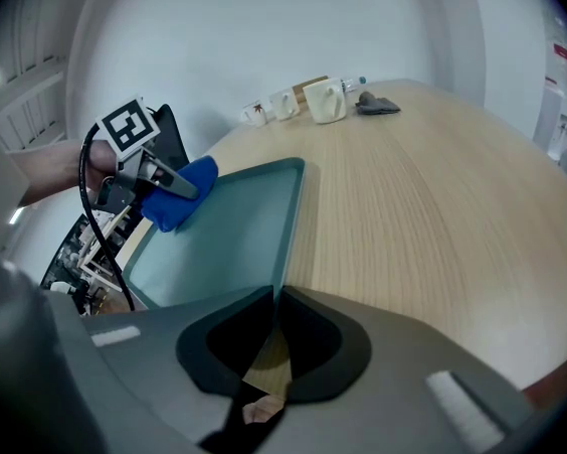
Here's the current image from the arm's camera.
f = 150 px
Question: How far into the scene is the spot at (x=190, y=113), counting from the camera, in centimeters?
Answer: Roughly 77.9 cm.

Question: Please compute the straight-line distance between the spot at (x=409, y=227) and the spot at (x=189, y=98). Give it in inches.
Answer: Roughly 49.4 in.

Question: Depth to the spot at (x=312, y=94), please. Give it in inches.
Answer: Roughly 9.7 in.

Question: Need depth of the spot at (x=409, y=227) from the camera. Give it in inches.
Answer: Roughly 4.0 in.

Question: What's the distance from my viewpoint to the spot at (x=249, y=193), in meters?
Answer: Roughly 0.212 m.

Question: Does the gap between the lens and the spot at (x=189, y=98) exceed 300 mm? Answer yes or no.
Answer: Yes.

